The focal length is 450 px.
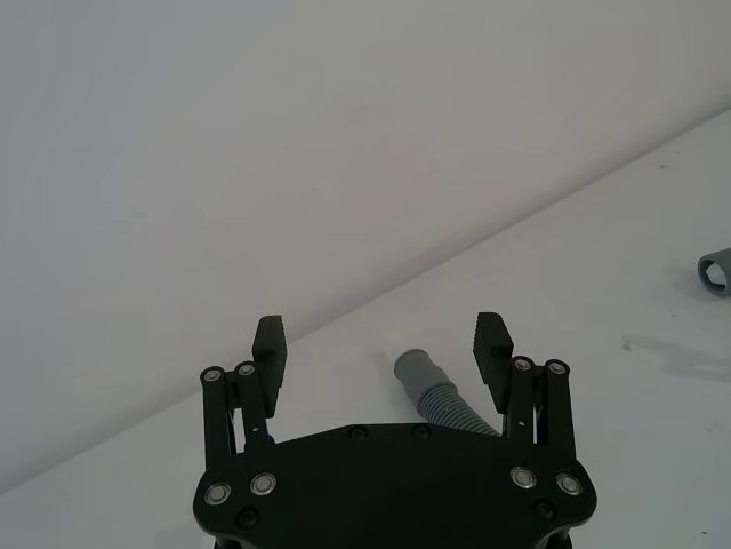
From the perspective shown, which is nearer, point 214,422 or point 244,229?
point 214,422

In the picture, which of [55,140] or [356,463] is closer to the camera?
[356,463]

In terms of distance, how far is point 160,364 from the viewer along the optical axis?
35.8 centimetres

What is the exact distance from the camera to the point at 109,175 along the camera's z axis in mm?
281

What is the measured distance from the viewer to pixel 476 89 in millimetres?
395

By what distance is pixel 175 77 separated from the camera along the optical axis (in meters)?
0.268

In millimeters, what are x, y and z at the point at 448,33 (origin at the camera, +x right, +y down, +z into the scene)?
(66, -191, 352)

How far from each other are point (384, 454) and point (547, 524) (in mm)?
36

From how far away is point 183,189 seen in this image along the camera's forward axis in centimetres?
30.2

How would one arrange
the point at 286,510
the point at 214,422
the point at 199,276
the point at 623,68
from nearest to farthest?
the point at 286,510, the point at 214,422, the point at 199,276, the point at 623,68

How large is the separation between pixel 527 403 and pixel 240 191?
0.251 m

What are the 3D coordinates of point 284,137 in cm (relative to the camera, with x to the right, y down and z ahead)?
(-5.6, -9.7, 31.6)

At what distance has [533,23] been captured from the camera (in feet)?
1.305

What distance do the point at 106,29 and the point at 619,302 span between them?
37.2 cm

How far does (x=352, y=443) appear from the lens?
107mm

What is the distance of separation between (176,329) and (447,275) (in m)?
0.227

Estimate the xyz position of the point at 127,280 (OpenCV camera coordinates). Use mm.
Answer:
(-169, 3, 318)

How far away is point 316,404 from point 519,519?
238mm

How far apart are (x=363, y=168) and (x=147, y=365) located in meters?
0.233

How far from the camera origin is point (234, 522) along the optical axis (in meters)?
0.090

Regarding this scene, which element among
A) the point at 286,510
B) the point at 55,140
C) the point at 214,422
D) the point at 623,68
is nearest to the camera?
the point at 286,510

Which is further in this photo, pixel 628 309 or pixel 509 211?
pixel 509 211

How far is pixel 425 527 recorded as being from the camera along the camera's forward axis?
0.289 ft
